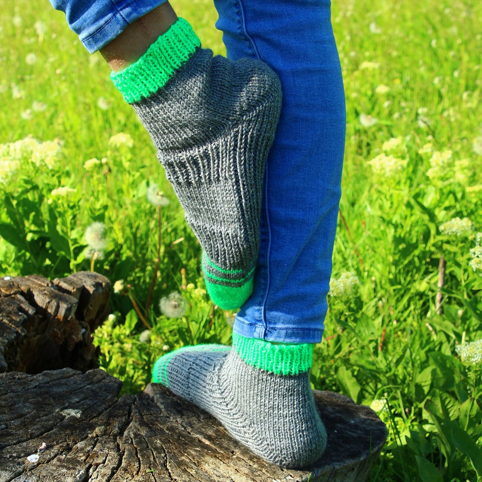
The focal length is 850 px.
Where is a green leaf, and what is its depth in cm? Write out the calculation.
Pixel: (348, 383)
Edge pixels: (339, 368), (357, 399)
Span in pixels = √((357 - 339)² + (399 - 368)²) = 36 px
True span ≈ 4.8 cm
Depth = focal length × true span / span in pixels = 850 × 4.8 / 36 = 113.3 cm
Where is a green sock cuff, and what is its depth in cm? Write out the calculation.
Pixel: (157, 62)
Edge pixels: (123, 94), (193, 31)
Span in pixels = √((193 - 123)² + (94 - 31)²) = 94 px
True span ≈ 9.6 cm
Depth = focal length × true span / span in pixels = 850 × 9.6 / 94 = 86.8 cm
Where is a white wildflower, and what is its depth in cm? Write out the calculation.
Pixel: (387, 165)
Edge pixels: (370, 165), (406, 164)
Span in pixels = √((406 - 370)² + (165 - 164)²) = 36 px
True span ≈ 5.7 cm
Depth = focal length × true span / span in pixels = 850 × 5.7 / 36 = 134.6 cm
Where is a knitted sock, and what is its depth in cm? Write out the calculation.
Pixel: (209, 146)
Edge pixels: (180, 18), (246, 298)
Span in pixels = √((246 - 180)² + (298 - 18)²) = 288 px
True span ≈ 29.9 cm
Depth = focal length × true span / span in pixels = 850 × 29.9 / 288 = 88.2 cm
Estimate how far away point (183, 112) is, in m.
0.860
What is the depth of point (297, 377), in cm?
96.5
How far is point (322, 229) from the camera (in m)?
0.940
